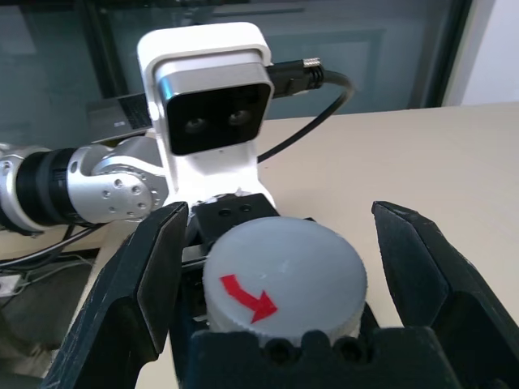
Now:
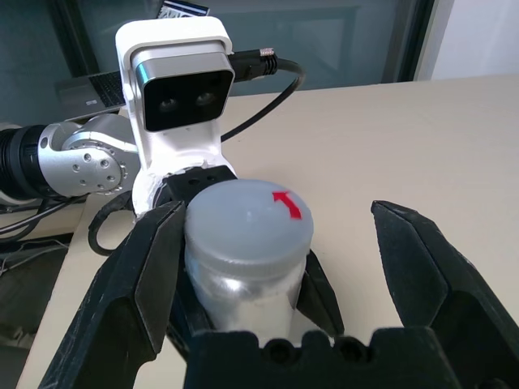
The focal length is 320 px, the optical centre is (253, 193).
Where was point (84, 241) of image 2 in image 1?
hidden
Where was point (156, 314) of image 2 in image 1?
on the gripper
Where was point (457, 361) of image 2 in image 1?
on the gripper
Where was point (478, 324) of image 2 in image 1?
on the gripper
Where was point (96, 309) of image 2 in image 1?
on the gripper
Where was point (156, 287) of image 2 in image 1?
on the gripper
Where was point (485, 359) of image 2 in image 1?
on the gripper
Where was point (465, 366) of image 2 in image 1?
on the gripper
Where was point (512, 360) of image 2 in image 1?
on the gripper
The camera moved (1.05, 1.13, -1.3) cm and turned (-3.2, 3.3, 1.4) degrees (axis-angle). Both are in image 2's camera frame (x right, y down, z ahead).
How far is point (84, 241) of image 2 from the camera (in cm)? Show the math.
Match in image 1: hidden, so can't triangulate
Estimated depth ≈ 35.6 cm
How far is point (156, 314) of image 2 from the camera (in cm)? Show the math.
Match in image 1: it moves with the camera, so can't triangulate
Estimated depth ≈ 8.9 cm
